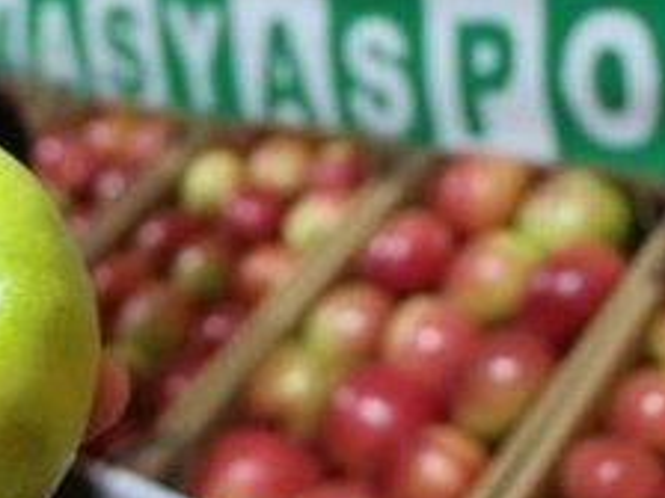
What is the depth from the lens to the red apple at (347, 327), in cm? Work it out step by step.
Opposite edges: (367, 282), (326, 357)
Real size across the line of sight ≈ 7.0 cm
Apparent size = √((367 − 326)² + (357 − 282)²) = 85 px
Focal length ≈ 1500 px
Distance = focal length × real size / apparent size = 1500 × 7.0 / 85 = 123.5 cm
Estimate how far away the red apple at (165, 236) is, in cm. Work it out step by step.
Opposite edges: (144, 261), (200, 216)
Real size across the line of sight ≈ 6.7 cm
Apparent size = √((200 − 144)² + (261 − 216)²) = 72 px
Distance = focal length × real size / apparent size = 1500 × 6.7 / 72 = 139.6 cm
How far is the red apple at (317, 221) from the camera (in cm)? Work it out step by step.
Opposite edges: (289, 248), (345, 192)
Real size across the line of sight ≈ 7.2 cm
Apparent size = √((345 − 289)² + (248 − 192)²) = 79 px
Distance = focal length × real size / apparent size = 1500 × 7.2 / 79 = 136.7 cm
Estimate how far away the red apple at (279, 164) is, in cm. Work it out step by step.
Opposite edges: (246, 164), (309, 164)
Real size across the line of sight ≈ 6.0 cm
Apparent size = 309 − 246 = 63 px
Distance = focal length × real size / apparent size = 1500 × 6.0 / 63 = 142.9 cm
